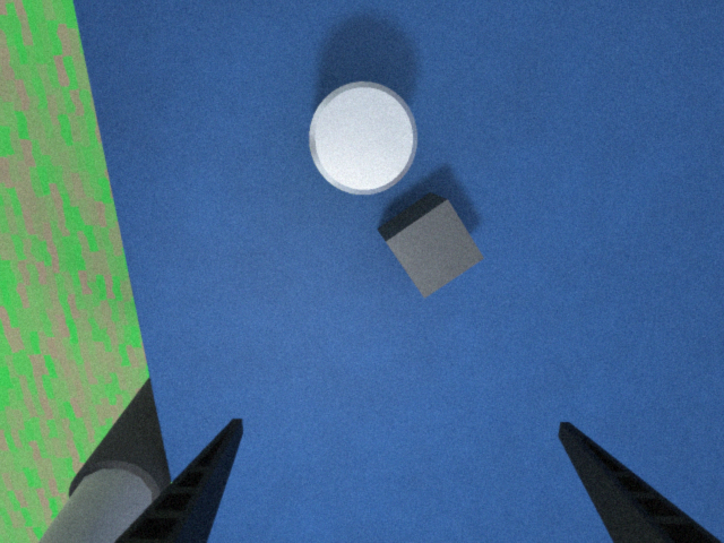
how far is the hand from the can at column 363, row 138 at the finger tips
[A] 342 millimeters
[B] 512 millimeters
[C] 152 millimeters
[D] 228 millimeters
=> D
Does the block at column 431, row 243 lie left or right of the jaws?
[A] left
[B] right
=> B
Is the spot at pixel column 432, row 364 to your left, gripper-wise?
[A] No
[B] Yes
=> A
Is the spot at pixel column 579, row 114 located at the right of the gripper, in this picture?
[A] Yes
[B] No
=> A
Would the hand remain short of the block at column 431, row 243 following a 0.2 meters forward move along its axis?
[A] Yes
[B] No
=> A
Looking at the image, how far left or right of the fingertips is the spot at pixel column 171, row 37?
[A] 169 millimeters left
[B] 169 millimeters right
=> A
